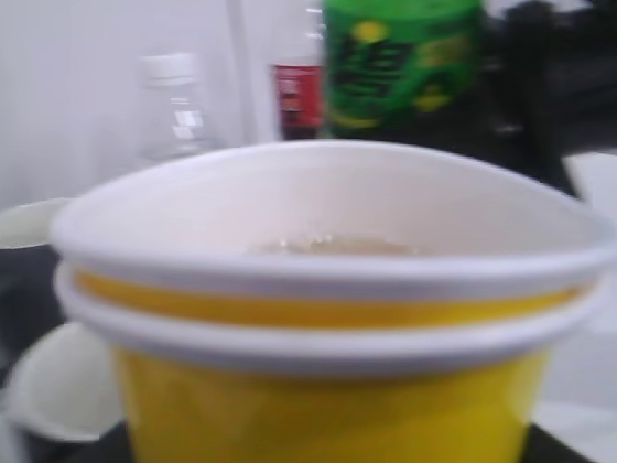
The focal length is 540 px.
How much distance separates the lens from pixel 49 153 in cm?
41.2

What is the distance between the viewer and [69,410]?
0.19m

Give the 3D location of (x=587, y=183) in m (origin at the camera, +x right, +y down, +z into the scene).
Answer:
(0.279, -0.048, 0.544)

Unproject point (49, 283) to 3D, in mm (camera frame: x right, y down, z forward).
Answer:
(-143, 29, 303)

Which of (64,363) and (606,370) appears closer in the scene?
(64,363)

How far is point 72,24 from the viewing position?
1.319 ft

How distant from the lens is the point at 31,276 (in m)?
0.30

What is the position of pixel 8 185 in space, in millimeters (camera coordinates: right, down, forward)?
(-217, -33, 395)

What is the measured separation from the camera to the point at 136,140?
0.46 m

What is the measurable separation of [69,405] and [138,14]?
0.34 metres

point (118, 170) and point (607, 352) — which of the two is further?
point (118, 170)

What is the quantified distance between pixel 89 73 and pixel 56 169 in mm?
78

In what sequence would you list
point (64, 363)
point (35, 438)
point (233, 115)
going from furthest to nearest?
point (233, 115)
point (64, 363)
point (35, 438)

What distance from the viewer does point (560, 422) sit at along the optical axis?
261 mm

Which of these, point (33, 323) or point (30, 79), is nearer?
point (33, 323)

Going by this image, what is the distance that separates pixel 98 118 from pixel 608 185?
0.47 m

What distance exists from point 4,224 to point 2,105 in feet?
0.30

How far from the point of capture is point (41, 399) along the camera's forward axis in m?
0.18

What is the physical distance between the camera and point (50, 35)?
392mm

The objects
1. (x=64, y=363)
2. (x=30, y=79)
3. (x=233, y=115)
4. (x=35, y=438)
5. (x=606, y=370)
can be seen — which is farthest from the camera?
(x=233, y=115)

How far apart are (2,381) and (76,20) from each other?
0.26 meters

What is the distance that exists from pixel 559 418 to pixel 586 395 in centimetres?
2.4

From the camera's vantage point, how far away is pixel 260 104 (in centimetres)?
53.1
